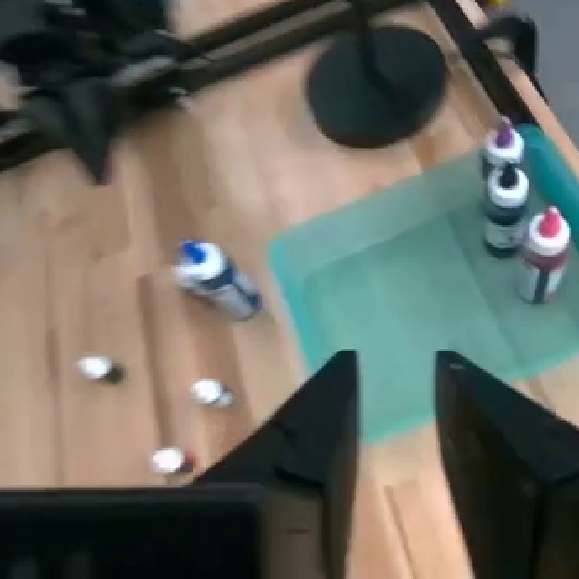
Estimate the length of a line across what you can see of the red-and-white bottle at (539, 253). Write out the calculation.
Real span ~ 3.3 cm
Endpoints: (520, 251), (567, 258)
Span in pixels = sqrt((567 - 520)**2 + (258 - 251)**2) = 48 px
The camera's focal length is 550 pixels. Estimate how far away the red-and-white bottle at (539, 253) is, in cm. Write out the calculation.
Distance = focal length * real span / span in pixels = 550 * 3.3 / 48 = 37.8 cm
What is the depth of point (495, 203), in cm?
41.8
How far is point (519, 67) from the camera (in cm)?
56.2
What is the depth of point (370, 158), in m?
0.560
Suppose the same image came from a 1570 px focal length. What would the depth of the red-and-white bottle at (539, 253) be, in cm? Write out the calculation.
Distance = focal length * real span / span in pixels = 1570 * 3.3 / 48 = 107.9 cm
